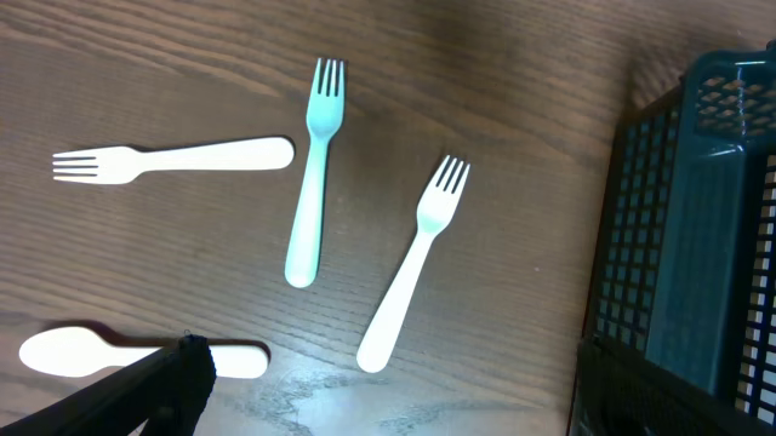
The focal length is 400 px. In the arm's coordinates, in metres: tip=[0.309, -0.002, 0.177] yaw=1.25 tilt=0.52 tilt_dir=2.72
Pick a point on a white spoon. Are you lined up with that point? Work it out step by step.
White spoon: at (66, 351)
Going straight down, the gripper lands at: (374, 282)
Offset right in the image ≈ -0.209 m
Offset up in the image ≈ -0.048 m
Image right, in the arm's axes = (cos(yaw), sin(yaw)) = (cos(1.25), sin(1.25)) = (0.315, 0.949)
Image up, in the arm's axes = (-sin(yaw), cos(yaw)) = (-0.949, 0.315)
Move = offset right * image right + offset up * image up = -0.209 * (0.315, 0.949) + (-0.048) * (-0.949, 0.315) = (-0.020, -0.213) m
New position = tip + move = (0.309, -0.002) + (-0.020, -0.213) = (0.289, -0.215) m
Length of the move = sqrt((-0.020)^2 + (-0.213)^2) = 0.214 m
Lined up (within 0.02 m)? 0.214 >= 0.02, so no
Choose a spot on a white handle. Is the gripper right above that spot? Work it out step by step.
White handle: at (381, 337)
Going straight down, the gripper lands at: (374, 282)
Offset right in the image ≈ 0.006 m
Offset up in the image ≈ -0.039 m
Image right, in the arm's axes = (cos(yaw), sin(yaw)) = (cos(1.25), sin(1.25)) = (0.315, 0.949)
Image up, in the arm's axes = (-sin(yaw), cos(yaw)) = (-0.949, 0.315)
Move = offset right * image right + offset up * image up = 0.006 * (0.315, 0.949) + (-0.039) * (-0.949, 0.315) = (0.039, -0.007) m
New position = tip + move = (0.309, -0.002) + (0.039, -0.007) = (0.348, -0.009) m
Length of the move = sqrt(0.039^2 + (-0.007)^2) = 0.040 m
Lined up (within 0.02 m)? 0.040 >= 0.02, so no
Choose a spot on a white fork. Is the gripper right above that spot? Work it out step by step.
White fork: at (109, 165)
Going straight down, the gripper lands at: (374, 282)
Offset right in the image ≈ -0.187 m
Offset up in the image ≈ 0.081 m
Image right, in the arm's axes = (cos(yaw), sin(yaw)) = (cos(1.25), sin(1.25)) = (0.315, 0.949)
Image up, in the arm's axes = (-sin(yaw), cos(yaw)) = (-0.949, 0.315)
Move = offset right * image right + offset up * image up = -0.187 * (0.315, 0.949) + 0.081 * (-0.949, 0.315) = (-0.136, -0.152) m
New position = tip + move = (0.309, -0.002) + (-0.136, -0.152) = (0.173, -0.154) m
Length of the move = sqrt((-0.136)^2 + (-0.152)^2) = 0.204 m
Lined up (within 0.02 m)? 0.204 >= 0.02, so no
